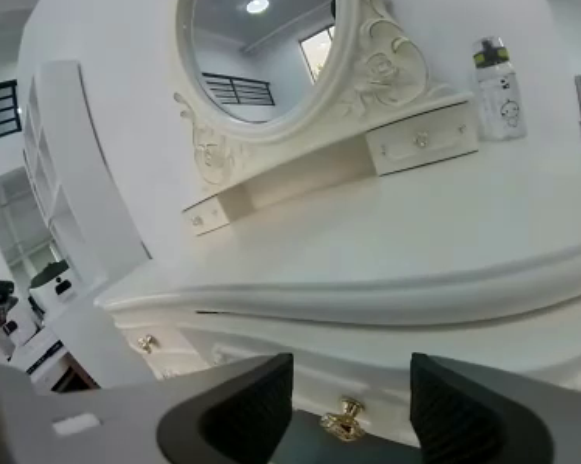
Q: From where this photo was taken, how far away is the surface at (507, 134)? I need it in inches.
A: ~10.6 in
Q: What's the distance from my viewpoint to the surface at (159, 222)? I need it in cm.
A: ~100.5 cm
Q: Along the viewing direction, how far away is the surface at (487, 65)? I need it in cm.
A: ~25.3 cm
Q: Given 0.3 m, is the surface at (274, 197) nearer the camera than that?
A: no
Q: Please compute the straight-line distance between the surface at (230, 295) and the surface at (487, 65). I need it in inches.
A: ~19.2 in
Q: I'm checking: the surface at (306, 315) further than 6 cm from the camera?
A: yes
